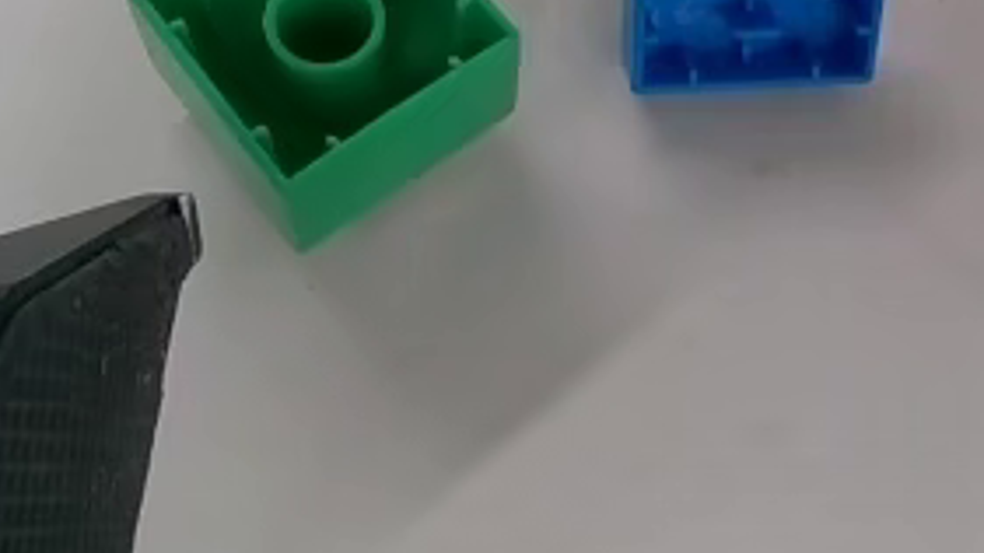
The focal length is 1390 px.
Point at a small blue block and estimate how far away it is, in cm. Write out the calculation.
Position in the image: (751, 19)
Endpoints: (623, 25), (879, 16)
Size in the image = sqrt((879 - 623)**2 + (25 - 16)**2) = 256 px
Actual size ~ 3.2 cm
Distance = focal length * actual size / size in the image = 1390 * 3.2 / 256 = 17.4 cm
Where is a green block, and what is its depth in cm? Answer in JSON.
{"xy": [316, 33], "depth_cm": 16.7}
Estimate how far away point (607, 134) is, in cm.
17.9
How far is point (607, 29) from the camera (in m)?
0.19
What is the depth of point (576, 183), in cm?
17.6
